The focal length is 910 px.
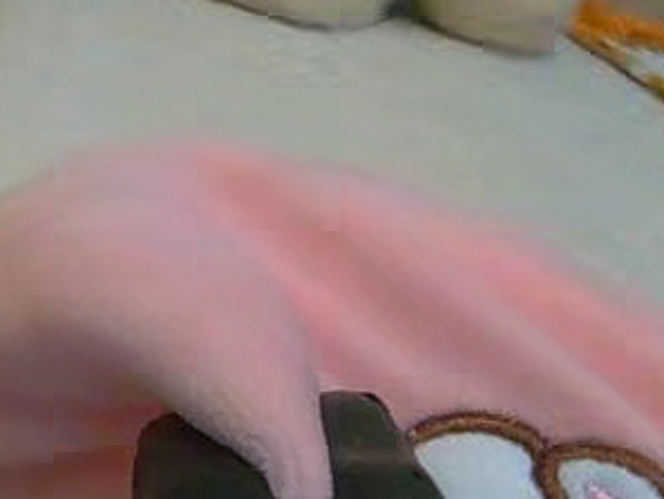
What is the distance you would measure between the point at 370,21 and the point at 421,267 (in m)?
1.014

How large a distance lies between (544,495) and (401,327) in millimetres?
34

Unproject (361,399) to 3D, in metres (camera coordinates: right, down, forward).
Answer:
(0.003, 0.014, 0.085)

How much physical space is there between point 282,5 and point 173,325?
992 millimetres

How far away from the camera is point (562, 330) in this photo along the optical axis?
0.484 ft

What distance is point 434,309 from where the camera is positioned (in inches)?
5.56

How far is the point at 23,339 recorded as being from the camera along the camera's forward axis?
0.349ft

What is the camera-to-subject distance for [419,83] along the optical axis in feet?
3.171

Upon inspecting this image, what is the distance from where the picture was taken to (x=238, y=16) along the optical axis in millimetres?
1006

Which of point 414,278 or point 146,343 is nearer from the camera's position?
point 146,343

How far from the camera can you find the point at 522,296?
0.150 m

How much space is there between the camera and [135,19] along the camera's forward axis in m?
0.916

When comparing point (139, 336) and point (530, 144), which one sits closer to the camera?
point (139, 336)

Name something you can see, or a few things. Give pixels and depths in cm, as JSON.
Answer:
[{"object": "pink fleece garment", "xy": [133, 314], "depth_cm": 8.9}]

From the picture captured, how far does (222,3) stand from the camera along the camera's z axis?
1032 mm

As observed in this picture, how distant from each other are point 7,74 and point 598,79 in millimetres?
719

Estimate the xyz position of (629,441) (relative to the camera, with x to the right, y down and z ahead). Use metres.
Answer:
(0.040, 0.027, 0.129)
